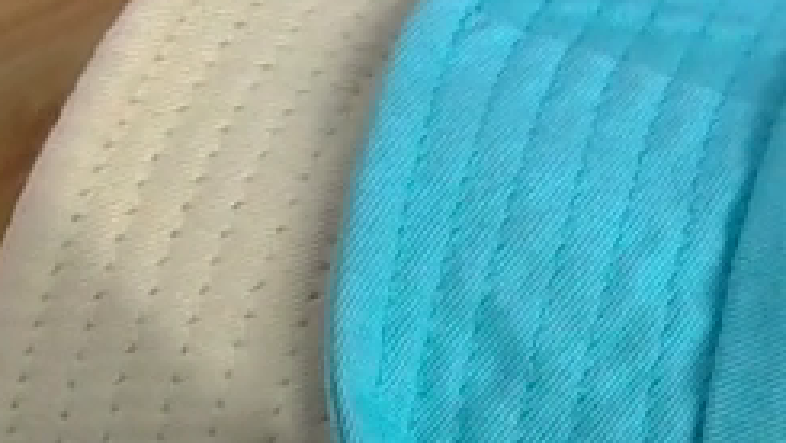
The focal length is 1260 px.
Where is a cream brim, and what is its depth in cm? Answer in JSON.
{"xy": [168, 341], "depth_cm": 15.3}
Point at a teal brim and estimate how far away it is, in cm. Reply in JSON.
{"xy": [601, 325], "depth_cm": 15.0}
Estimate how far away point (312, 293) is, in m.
0.155
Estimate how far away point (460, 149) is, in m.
0.155
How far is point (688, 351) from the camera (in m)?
0.149
